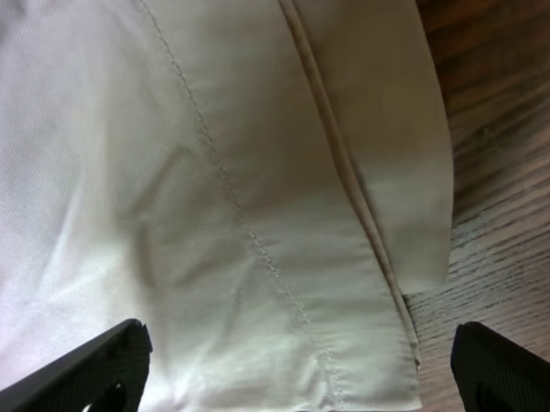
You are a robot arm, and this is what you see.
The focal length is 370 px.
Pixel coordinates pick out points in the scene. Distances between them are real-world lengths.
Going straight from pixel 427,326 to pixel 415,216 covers 4.7 centimeters.
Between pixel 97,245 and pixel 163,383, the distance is 7.7 centimeters.
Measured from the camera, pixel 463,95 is 8.4 centimeters away.
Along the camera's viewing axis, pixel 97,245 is 12.9 centimeters out.
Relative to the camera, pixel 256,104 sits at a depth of 9.3 centimeters.
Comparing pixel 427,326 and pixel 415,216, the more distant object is pixel 427,326.
